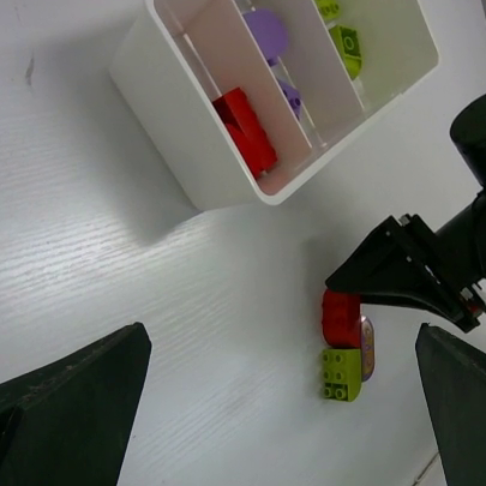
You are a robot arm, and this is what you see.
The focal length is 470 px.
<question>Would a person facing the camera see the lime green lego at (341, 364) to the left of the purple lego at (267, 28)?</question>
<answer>yes</answer>
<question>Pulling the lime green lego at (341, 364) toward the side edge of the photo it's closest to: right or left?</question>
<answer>right</answer>
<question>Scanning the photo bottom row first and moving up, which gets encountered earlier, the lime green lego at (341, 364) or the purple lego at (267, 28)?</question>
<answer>the lime green lego</answer>
